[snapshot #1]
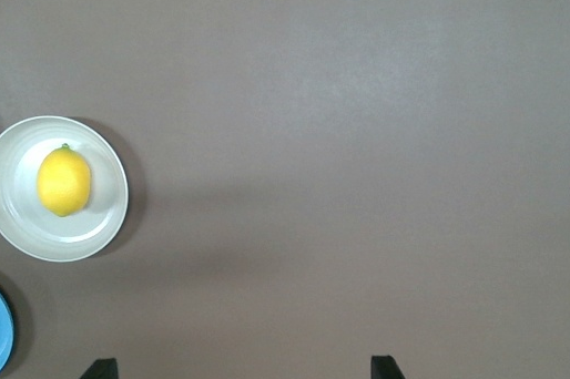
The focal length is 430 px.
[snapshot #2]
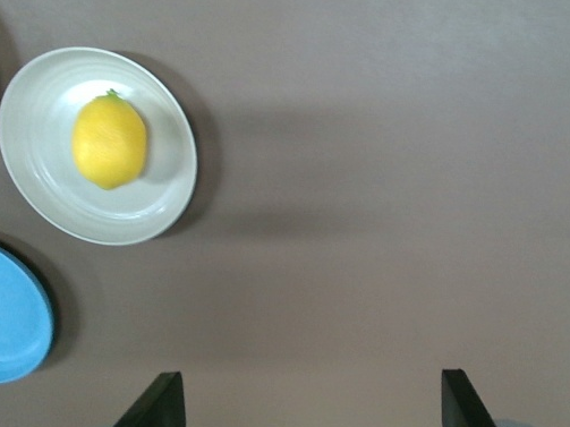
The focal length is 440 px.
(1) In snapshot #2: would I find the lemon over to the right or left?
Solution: Left.
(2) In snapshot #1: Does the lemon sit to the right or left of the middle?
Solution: Left.
